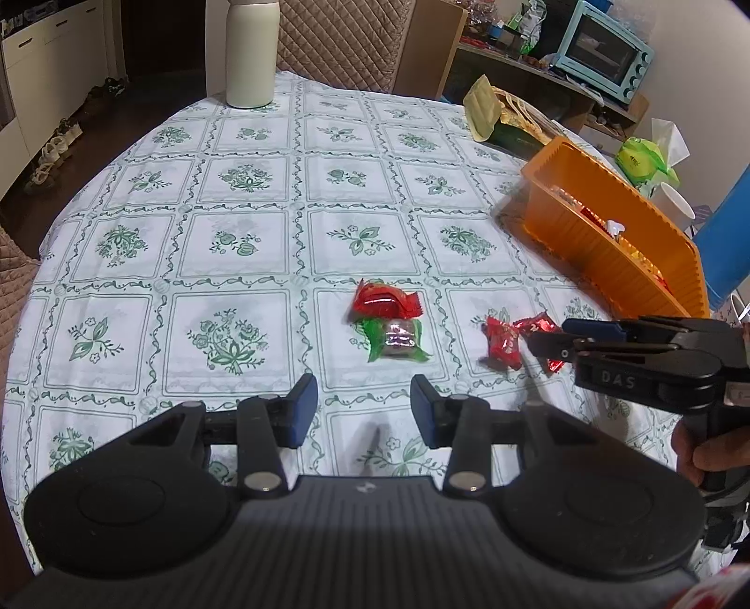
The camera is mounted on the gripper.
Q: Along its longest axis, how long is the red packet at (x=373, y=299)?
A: Roughly 4.6 cm at its longest.
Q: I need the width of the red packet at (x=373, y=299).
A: roughly 2.1 cm
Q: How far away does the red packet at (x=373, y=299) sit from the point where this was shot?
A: About 23.0 cm.
